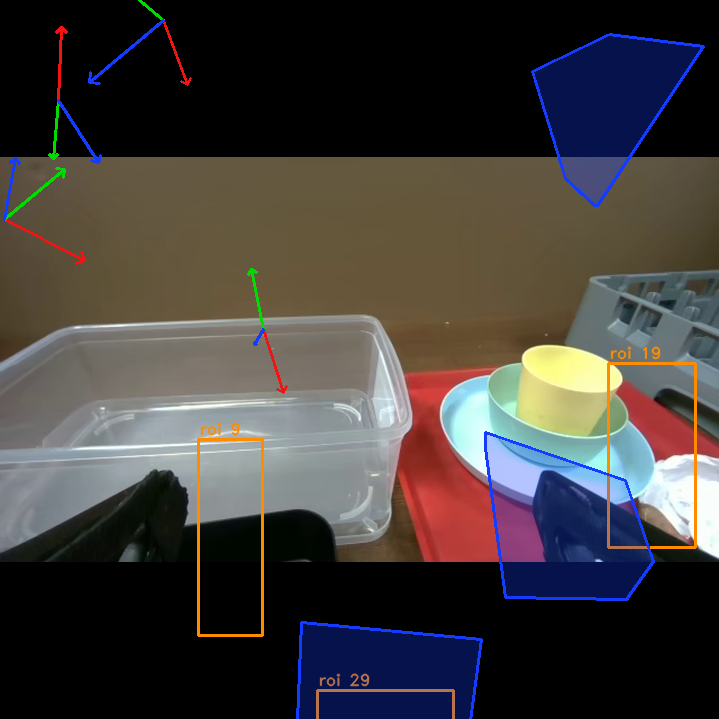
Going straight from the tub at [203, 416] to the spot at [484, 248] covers 19.1 in.
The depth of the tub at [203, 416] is 15.4 in.
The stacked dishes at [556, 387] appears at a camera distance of 11.1 in.
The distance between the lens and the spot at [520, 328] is 23.4 in.
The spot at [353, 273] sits 23.0 in from the camera.
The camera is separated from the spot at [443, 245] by 22.8 in.
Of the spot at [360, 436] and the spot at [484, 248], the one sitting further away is the spot at [484, 248].
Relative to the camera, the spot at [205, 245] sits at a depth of 21.1 in.
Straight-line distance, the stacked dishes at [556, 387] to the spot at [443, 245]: 14.2 in.
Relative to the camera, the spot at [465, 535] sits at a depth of 10.6 in.
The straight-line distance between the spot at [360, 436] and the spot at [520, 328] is 18.5 in.
